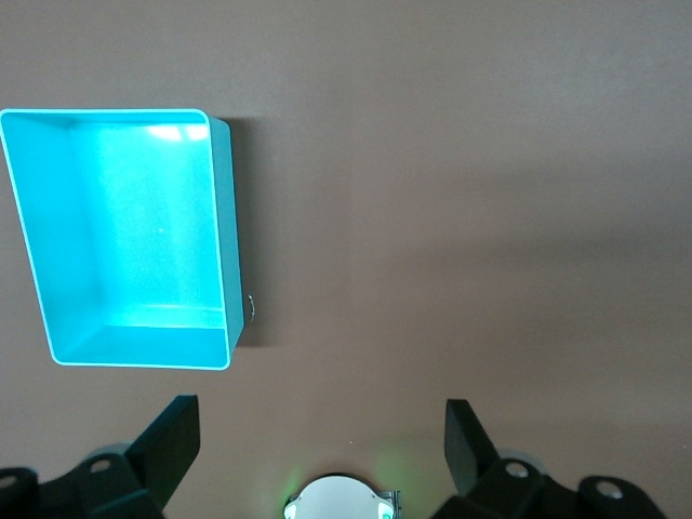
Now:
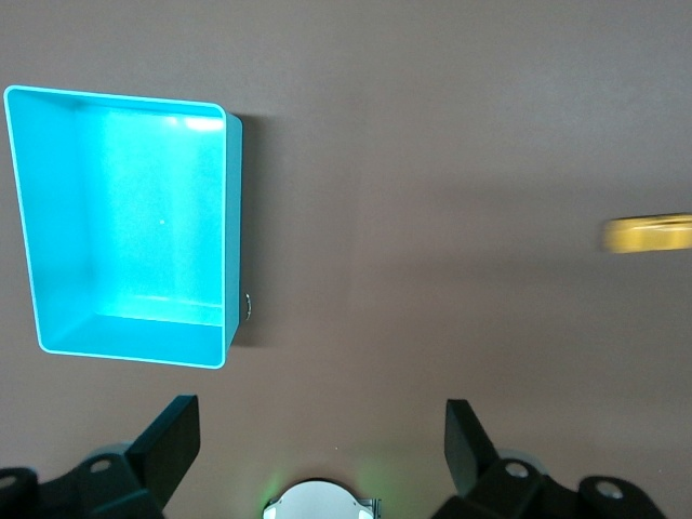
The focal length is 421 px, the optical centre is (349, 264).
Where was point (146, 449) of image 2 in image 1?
on the gripper
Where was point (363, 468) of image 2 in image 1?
[380, 461]
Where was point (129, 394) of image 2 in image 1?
[144, 401]
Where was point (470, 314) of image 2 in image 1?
[474, 299]
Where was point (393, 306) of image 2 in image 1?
[394, 297]
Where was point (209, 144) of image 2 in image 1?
[198, 150]
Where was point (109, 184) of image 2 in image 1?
[107, 198]
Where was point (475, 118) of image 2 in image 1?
[460, 100]
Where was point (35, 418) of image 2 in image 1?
[58, 431]
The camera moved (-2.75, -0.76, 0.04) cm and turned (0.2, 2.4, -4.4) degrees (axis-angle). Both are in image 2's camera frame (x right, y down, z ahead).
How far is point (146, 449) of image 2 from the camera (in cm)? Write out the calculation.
Match in image 1: it moves with the camera, so can't triangulate
Depth ≈ 11.4 cm
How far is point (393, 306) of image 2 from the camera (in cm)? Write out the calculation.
Match in image 1: (394, 297)
Lens distortion: small
With the camera's turn undone = (394, 297) rotated by (-0.2, -2.4, 4.4) degrees = (374, 301)
Shift in x = 374 − 393 = -19 px
Pixels from centre = 374 − 349 = 25 px
Depth = (focal length × move right − pixels from centre × move ahead) ÷ shift = (421 × (-2.75) − 25 × 0.04) ÷ (-19) = (-1157.75 − 1) ÷ (-19) = -1158.75 ÷ (-19) = 61.0 cm
